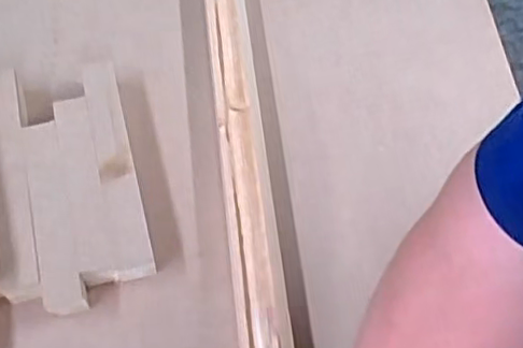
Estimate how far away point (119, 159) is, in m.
0.570
